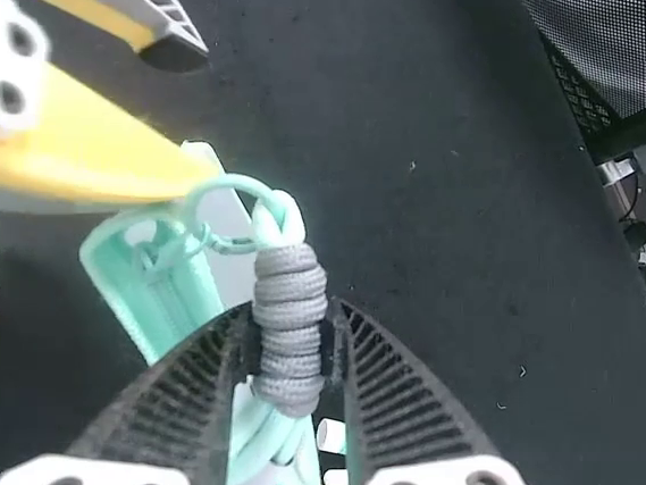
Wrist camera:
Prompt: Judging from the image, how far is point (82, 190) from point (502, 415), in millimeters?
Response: 386 millimeters.

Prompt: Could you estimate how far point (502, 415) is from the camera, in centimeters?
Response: 40.5 centimeters.

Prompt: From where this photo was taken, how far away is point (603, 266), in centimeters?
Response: 47.5 centimeters.

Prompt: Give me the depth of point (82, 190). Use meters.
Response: 0.099 meters.

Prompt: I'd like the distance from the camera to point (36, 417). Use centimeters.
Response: 29.6 centimeters.

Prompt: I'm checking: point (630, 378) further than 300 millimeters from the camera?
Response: Yes.

